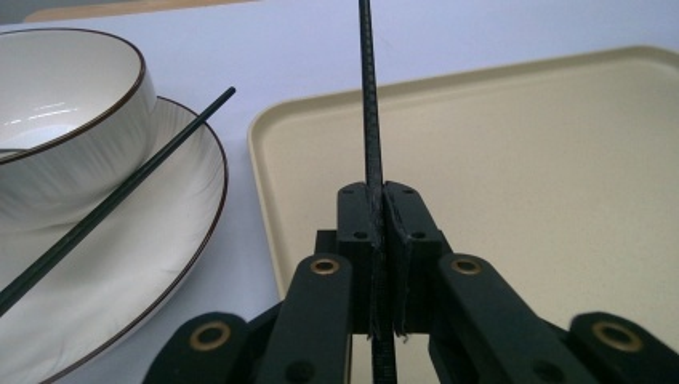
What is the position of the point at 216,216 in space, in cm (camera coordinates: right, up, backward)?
(-5.5, -1.1, -15.6)

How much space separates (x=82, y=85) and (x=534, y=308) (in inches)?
10.35

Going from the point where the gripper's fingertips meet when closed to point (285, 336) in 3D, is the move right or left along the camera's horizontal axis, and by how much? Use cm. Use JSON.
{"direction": "left", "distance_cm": 1.8}

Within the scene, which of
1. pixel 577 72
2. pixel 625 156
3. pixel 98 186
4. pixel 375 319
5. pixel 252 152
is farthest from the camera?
pixel 577 72

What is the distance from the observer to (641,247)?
0.184m

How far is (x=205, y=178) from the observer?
0.634 feet

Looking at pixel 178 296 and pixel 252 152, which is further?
pixel 252 152

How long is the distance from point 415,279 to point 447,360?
0.017 meters

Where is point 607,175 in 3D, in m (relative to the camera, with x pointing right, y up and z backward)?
(0.170, 0.011, -0.218)

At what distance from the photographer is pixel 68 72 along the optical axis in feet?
0.620

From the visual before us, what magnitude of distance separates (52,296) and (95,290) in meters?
0.018

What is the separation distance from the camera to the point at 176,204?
0.629ft

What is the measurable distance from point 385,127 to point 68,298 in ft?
0.664

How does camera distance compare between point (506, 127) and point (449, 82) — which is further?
point (449, 82)

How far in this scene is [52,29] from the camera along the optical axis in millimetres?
184

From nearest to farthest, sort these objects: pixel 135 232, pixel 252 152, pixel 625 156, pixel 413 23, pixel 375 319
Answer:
pixel 375 319, pixel 135 232, pixel 252 152, pixel 625 156, pixel 413 23

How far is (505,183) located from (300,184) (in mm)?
125

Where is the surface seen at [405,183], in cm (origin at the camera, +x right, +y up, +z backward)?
(4.0, 0.6, -21.1)

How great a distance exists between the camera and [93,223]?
151 millimetres

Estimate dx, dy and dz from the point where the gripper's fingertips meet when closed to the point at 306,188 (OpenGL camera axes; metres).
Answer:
(-0.029, 0.010, -0.094)

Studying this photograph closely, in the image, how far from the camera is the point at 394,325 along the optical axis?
0.276ft

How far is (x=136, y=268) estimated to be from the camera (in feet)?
0.550

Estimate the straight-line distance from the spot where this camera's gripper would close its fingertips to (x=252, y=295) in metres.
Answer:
0.084

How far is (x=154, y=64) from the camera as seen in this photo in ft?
0.978

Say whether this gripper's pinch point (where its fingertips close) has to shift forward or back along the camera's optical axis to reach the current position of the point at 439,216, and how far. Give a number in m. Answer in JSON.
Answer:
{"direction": "forward", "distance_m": 0.081}

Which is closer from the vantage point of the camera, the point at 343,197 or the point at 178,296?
the point at 343,197

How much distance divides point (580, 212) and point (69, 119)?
300 millimetres
